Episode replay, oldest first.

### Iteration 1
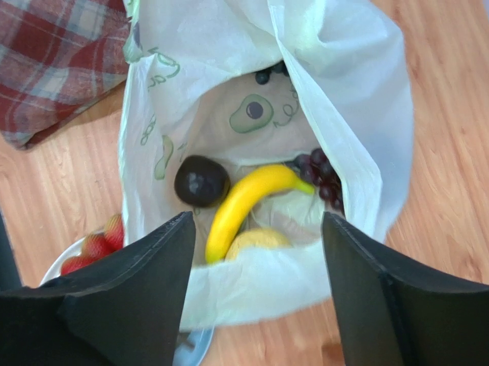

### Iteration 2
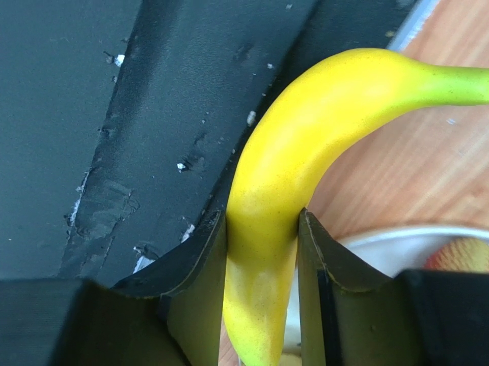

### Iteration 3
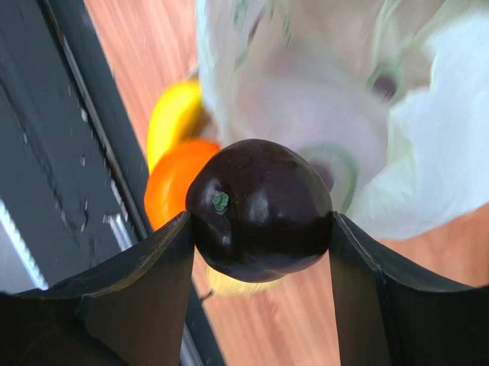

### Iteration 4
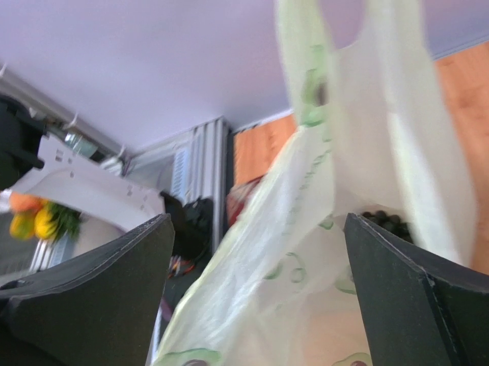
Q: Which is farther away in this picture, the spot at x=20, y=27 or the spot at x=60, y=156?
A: Looks like the spot at x=20, y=27.
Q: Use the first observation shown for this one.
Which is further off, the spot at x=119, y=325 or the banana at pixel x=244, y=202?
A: I'd go with the banana at pixel x=244, y=202.
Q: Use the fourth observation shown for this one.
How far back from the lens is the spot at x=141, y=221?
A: Maybe 493 mm.
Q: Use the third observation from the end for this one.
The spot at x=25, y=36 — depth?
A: That's 143 mm.
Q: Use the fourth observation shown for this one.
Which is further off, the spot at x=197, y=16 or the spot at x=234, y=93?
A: The farther one is the spot at x=234, y=93.
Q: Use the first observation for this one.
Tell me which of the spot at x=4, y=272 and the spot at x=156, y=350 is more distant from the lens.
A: The spot at x=4, y=272.
